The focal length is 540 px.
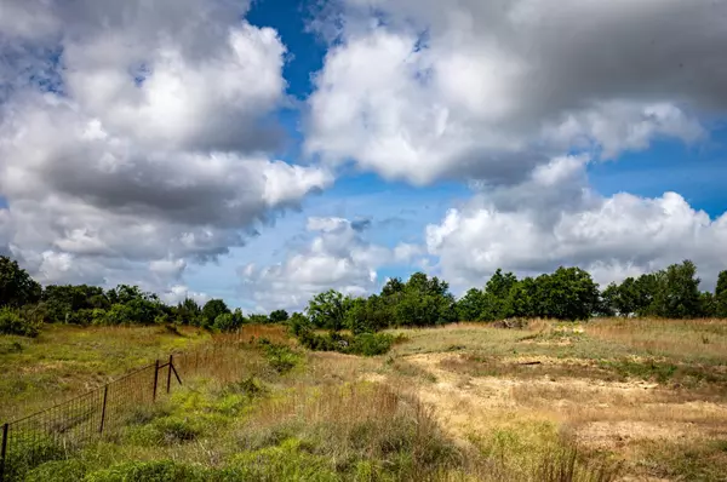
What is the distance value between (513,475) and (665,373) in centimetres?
2143

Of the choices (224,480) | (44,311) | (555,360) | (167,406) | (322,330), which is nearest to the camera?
(224,480)

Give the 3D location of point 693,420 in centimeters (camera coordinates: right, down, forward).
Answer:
(933, 508, 1524)

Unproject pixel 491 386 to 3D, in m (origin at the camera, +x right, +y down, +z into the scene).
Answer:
(5.21, 5.95, 22.00)

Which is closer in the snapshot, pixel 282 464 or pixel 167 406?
pixel 282 464

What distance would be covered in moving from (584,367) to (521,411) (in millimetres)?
13052

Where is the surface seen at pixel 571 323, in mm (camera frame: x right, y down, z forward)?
(18393, 7346, 47750)

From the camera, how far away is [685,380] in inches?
922

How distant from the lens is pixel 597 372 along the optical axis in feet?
84.0

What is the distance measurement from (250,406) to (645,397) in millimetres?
15288

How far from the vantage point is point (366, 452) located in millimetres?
8914

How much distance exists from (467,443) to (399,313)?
54.6m

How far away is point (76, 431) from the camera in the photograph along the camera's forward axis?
32.0ft

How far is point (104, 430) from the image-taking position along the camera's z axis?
33.3 ft

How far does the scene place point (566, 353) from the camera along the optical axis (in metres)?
31.9

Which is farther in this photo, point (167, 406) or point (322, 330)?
point (322, 330)

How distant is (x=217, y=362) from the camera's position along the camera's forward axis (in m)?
18.5

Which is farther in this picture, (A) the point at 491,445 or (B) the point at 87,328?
(B) the point at 87,328

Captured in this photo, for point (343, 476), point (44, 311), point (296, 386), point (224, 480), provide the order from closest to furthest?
point (224, 480) < point (343, 476) < point (296, 386) < point (44, 311)

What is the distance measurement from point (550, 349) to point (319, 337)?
1482cm

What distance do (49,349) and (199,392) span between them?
38.1 ft

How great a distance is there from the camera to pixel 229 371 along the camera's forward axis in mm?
16922

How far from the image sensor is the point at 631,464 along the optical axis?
10.9 metres
